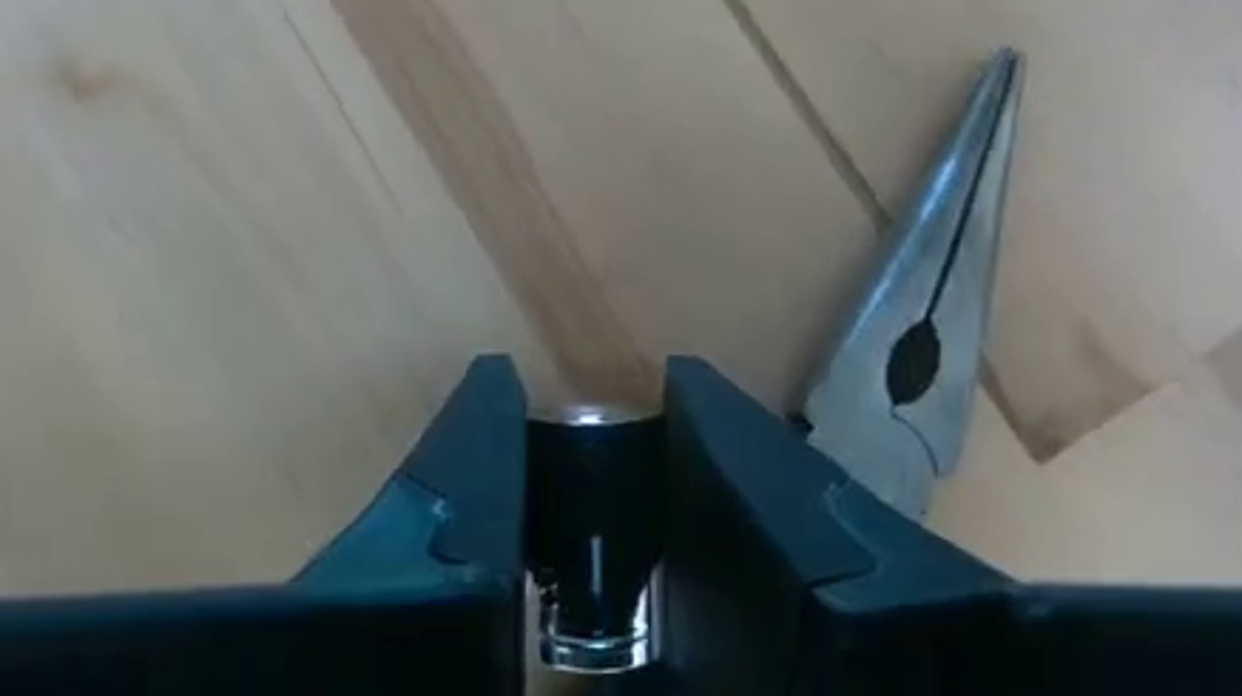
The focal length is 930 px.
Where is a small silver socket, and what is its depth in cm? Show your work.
Position in the image: (589, 501)
Opposite edges: (595, 413), (595, 671)
Size in the image = 671 − 413 = 258 px
Physical size ≈ 2.7 cm
Depth = focal length × physical size / size in the image = 930 × 2.7 / 258 = 9.7 cm
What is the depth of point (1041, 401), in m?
0.118
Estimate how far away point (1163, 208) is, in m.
0.120
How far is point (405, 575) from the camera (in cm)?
6.1
